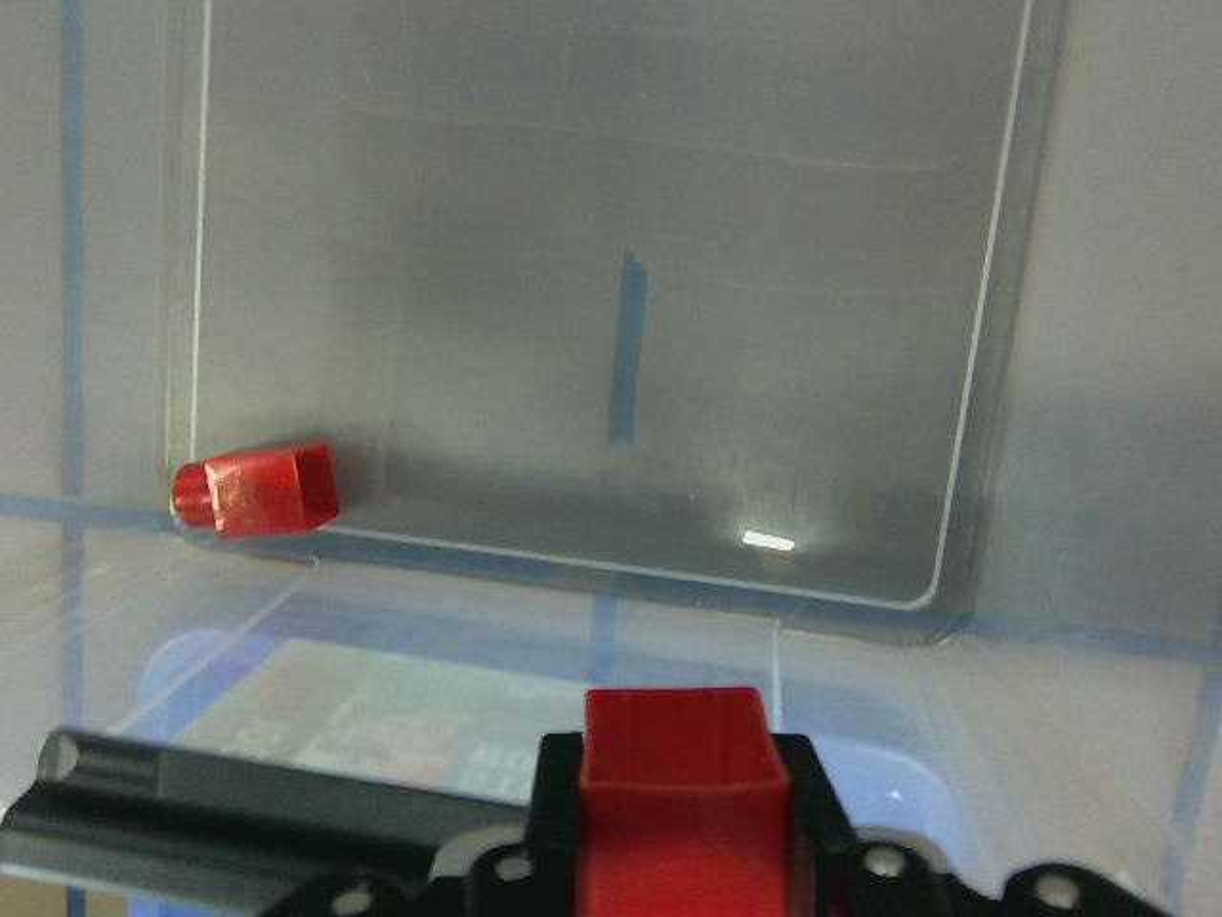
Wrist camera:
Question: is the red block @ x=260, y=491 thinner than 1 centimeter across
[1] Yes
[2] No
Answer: [2]

